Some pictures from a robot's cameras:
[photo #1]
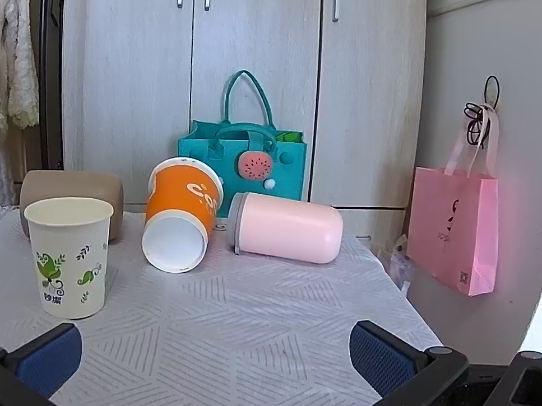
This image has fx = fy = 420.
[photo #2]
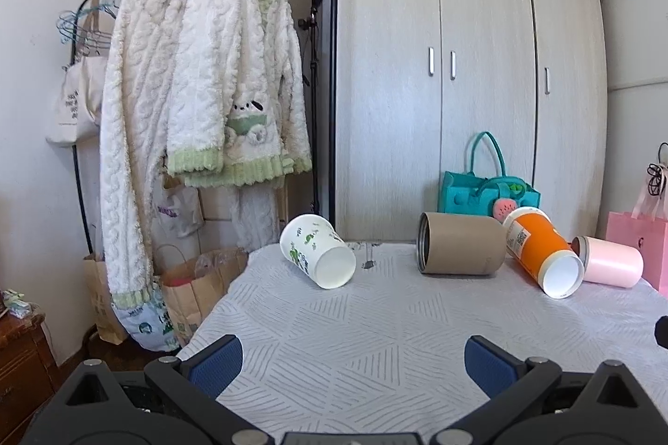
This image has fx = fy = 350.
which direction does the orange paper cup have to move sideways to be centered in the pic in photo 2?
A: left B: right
A
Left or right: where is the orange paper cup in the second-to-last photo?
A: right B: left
B
